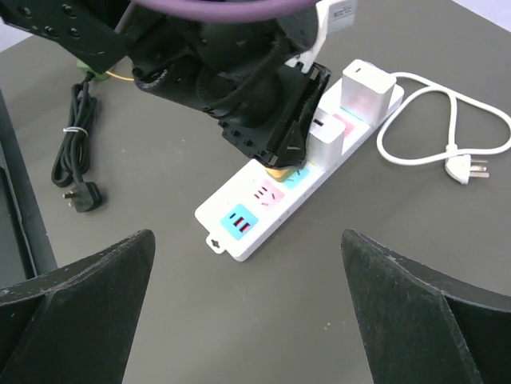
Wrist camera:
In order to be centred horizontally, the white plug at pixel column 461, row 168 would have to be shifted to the left.
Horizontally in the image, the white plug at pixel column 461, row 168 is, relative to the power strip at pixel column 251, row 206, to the right.
